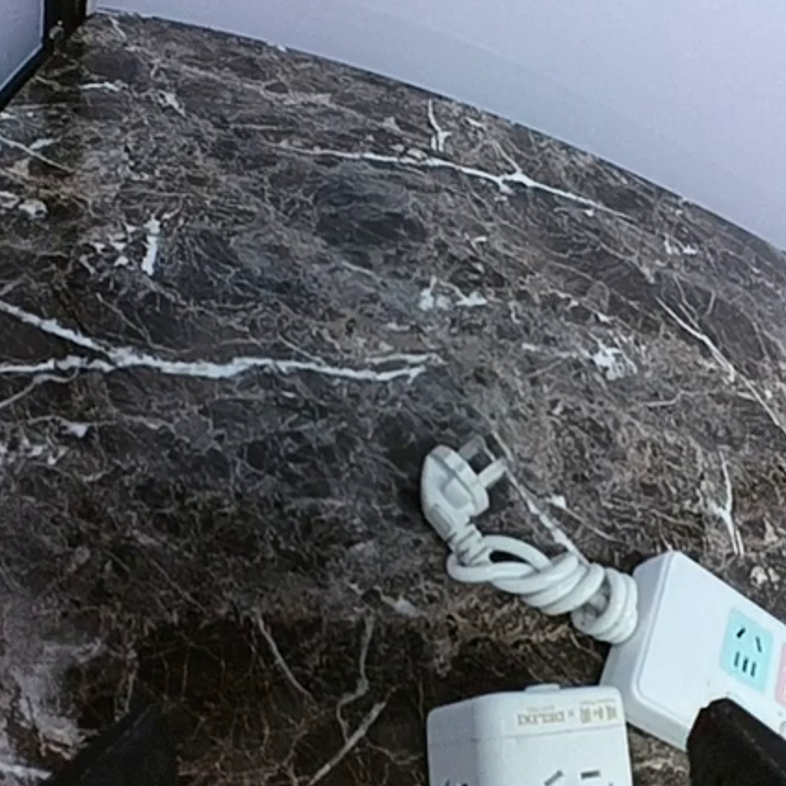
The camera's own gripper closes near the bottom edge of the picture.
- Robot hand: nearer to the plug @ (530, 766) or to the white power strip @ (705, 645)? Answer in a sentence.
- It's the plug that's closer.
